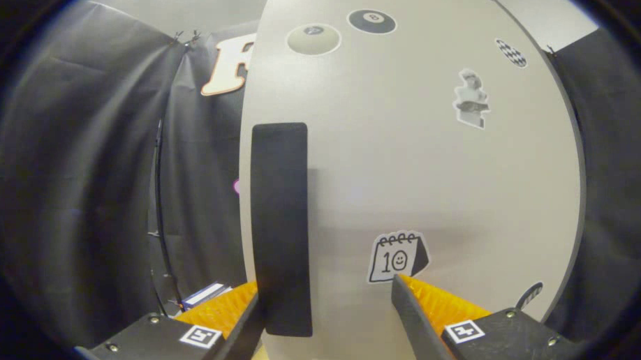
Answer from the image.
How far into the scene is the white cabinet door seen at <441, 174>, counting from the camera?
5.8 in.

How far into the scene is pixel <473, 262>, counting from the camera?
5.6 in.

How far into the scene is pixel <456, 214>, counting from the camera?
5.7 in.

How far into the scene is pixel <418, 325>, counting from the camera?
3.3 in.

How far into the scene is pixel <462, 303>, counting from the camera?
3.4 in.

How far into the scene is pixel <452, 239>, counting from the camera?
5.6 in.

